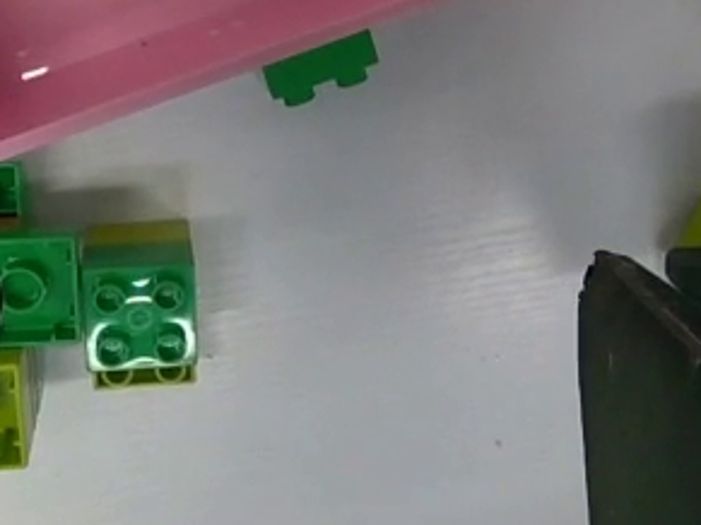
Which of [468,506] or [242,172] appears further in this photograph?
[468,506]

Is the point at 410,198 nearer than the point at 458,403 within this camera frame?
Yes

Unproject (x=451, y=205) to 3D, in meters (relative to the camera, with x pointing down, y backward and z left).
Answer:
(-0.019, -0.312, -0.033)

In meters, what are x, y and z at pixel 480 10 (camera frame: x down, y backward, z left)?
(-0.078, -0.291, -0.040)

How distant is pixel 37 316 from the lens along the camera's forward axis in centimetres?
25.7

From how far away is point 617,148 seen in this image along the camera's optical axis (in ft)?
1.040

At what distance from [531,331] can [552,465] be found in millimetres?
56

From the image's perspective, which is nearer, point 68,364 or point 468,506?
point 68,364

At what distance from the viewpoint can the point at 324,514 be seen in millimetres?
344

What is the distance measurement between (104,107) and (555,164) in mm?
164

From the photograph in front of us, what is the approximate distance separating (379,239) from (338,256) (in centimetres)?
1.4

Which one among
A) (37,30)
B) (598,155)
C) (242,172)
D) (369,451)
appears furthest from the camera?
(369,451)

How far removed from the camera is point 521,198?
31.6cm

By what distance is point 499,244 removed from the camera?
321mm

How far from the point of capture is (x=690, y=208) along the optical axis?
0.331m

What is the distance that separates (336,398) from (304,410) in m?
0.011

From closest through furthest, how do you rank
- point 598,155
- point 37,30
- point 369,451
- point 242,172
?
1. point 37,30
2. point 242,172
3. point 598,155
4. point 369,451

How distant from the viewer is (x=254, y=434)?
327 millimetres

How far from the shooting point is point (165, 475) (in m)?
0.326

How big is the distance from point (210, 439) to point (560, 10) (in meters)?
0.181

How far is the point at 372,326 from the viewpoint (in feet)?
1.056

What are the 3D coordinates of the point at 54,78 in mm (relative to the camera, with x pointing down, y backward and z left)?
(-52, -261, 84)

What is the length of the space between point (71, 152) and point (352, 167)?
0.288ft
